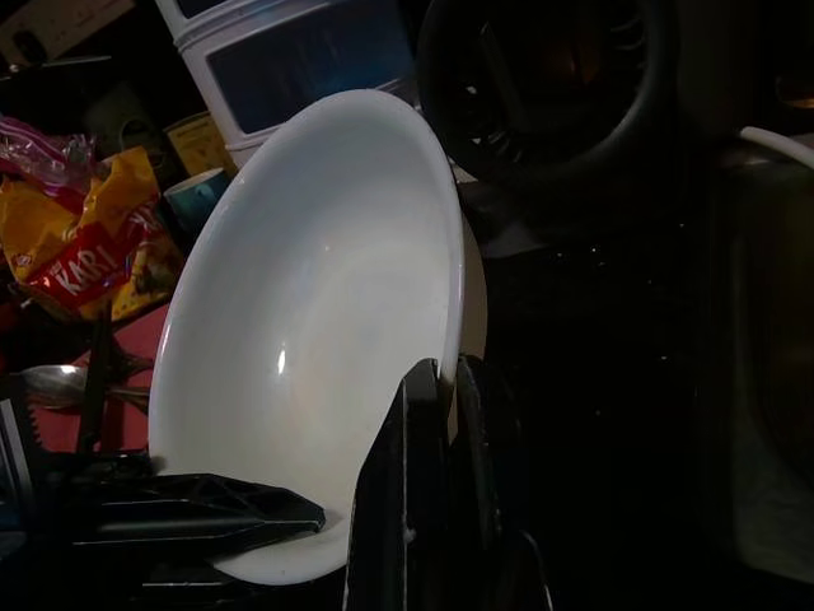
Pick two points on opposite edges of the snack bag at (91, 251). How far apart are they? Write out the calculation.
Physical size ≈ 15.0 cm
Opposite edges: (91, 164), (91, 318)
Size in the image = 318 − 164 = 154 px
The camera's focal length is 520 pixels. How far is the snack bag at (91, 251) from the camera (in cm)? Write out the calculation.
Depth = focal length × physical size ÷ size in the image = 520 × 15.0 ÷ 154 = 50.6 cm
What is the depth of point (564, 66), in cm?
30.2
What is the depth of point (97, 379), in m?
0.344
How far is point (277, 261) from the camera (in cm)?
20.6
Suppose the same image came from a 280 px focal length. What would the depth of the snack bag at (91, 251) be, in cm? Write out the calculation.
Depth = focal length × physical size ÷ size in the image = 280 × 15.0 ÷ 154 = 27.3 cm
